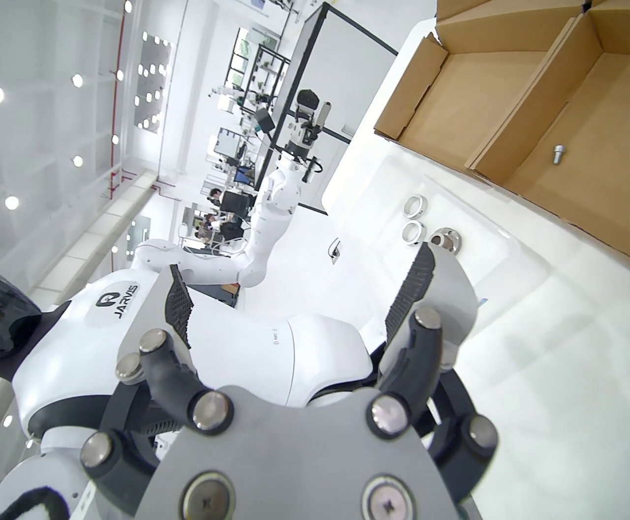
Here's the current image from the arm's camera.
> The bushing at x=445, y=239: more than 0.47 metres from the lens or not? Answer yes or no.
No
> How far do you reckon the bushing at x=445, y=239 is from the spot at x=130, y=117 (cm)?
784.1 centimetres
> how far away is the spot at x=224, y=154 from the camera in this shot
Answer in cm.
573.3 centimetres
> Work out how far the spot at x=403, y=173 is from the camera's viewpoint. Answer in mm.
512 millimetres
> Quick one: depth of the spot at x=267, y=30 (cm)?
522.9 centimetres
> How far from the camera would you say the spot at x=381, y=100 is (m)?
0.680 metres
